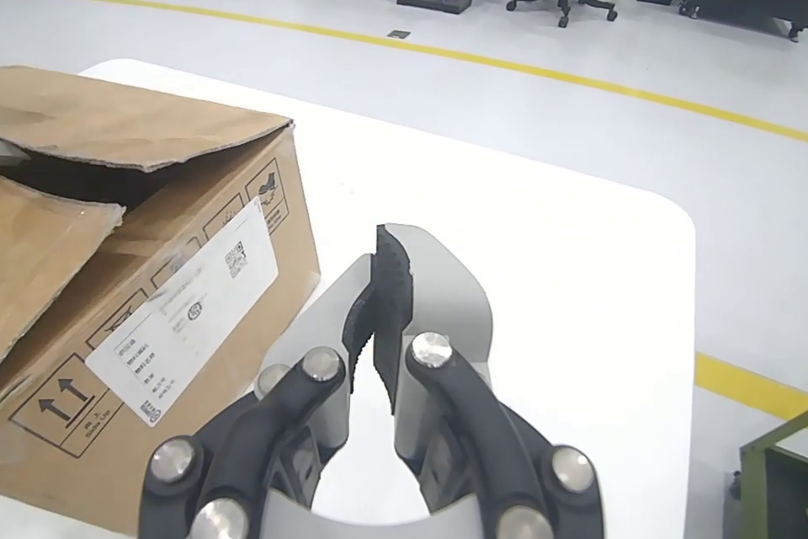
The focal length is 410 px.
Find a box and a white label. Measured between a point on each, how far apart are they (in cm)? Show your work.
Box: pixel (55, 320), depth: about 16.7 cm
White label: pixel (163, 345), depth: about 21.3 cm
Offset across the image: about 3.0 cm
Depth offset = 21.3 - 16.7 = 4.6 cm
Distance = sqrt(offset across the image^2 + depth offset^2) = sqrt(3.0^2 + 4.6^2) = 5.5 cm
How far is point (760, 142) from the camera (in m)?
1.685
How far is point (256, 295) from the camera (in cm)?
27.9
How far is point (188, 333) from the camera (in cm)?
22.9
